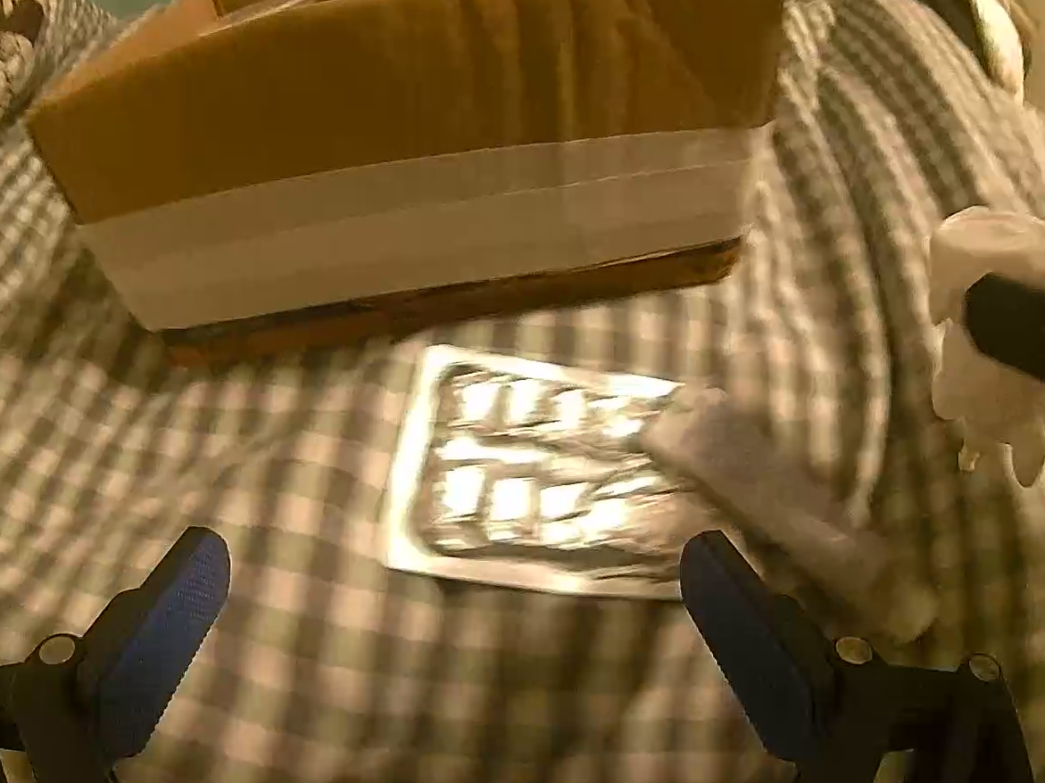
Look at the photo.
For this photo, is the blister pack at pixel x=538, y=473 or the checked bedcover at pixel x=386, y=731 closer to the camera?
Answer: the checked bedcover
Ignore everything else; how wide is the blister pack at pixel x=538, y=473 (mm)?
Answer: 86 mm
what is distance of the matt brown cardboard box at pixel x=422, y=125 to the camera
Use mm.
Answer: 124 mm
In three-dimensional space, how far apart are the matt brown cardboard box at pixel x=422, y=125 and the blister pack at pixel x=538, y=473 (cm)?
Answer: 9 cm
